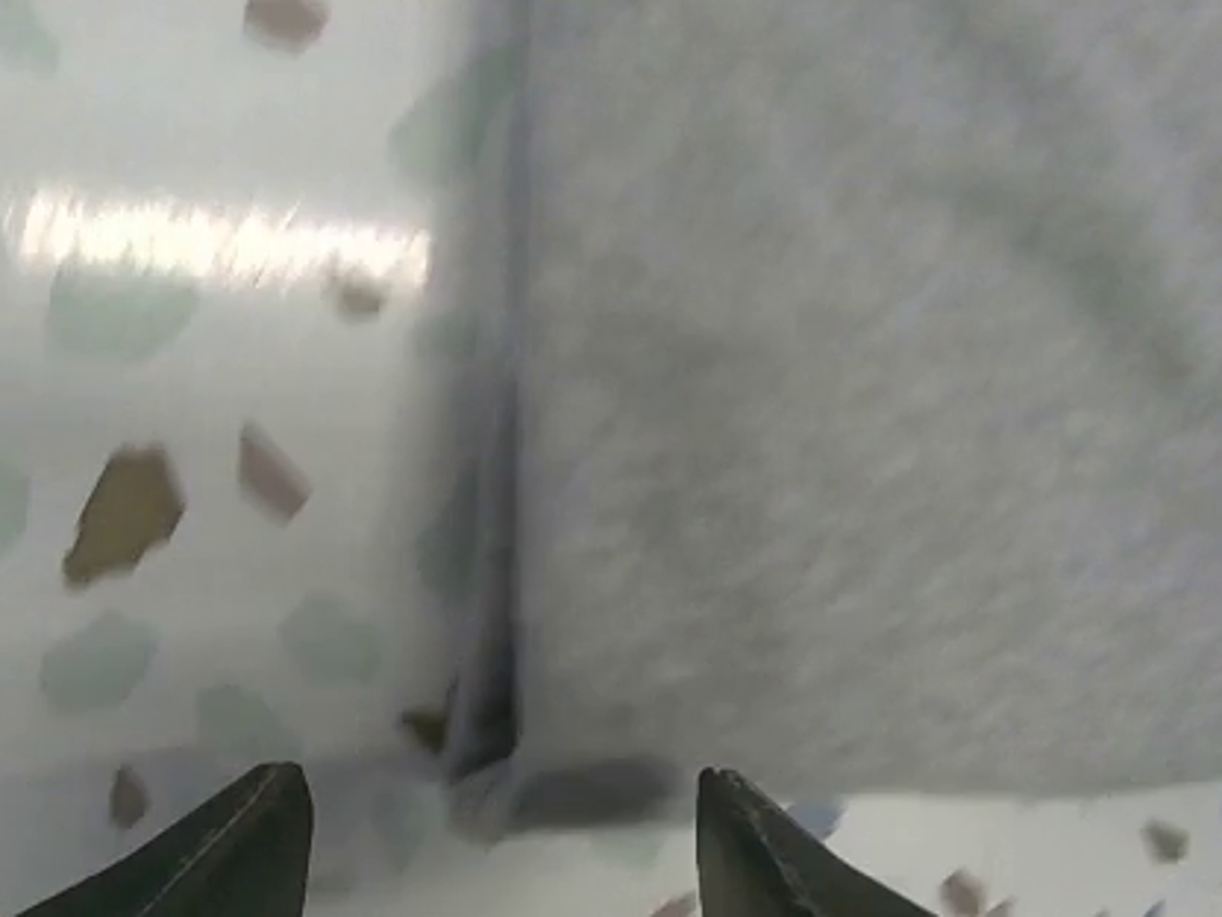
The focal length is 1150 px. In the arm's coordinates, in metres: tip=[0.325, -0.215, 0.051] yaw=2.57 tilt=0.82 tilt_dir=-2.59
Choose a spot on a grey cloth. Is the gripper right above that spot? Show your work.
Grey cloth: pixel (964, 224)
Spot straight below the gripper: (424, 741)
Gap right in the picture ≈ 0.083 m
Gap up in the picture ≈ 0.080 m
Picture right, in the arm's axes = (cos(yaw), sin(yaw)) = (cos(2.57), sin(2.57)) = (-0.841, 0.541)
Picture up, in the arm's axes = (-sin(yaw), cos(yaw)) = (-0.541, -0.841)
Move = gap right * picture right + gap up * picture up = 0.083 * (-0.841, 0.541) + 0.080 * (-0.541, -0.841) = (-0.113, -0.022) m
New position = tip + move = (0.325, -0.215) + (-0.113, -0.022) = (0.212, -0.237) m
Distance to move = sqrt((-0.113)^2 + (-0.022)^2) = 0.115 m
Lined up (within 0.02 m)? 0.115 >= 0.02, so no
